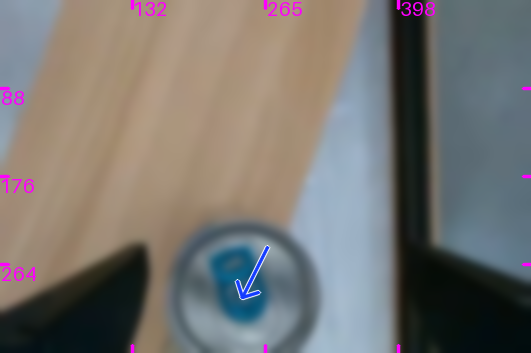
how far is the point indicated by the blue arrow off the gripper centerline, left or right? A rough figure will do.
1 cm left.
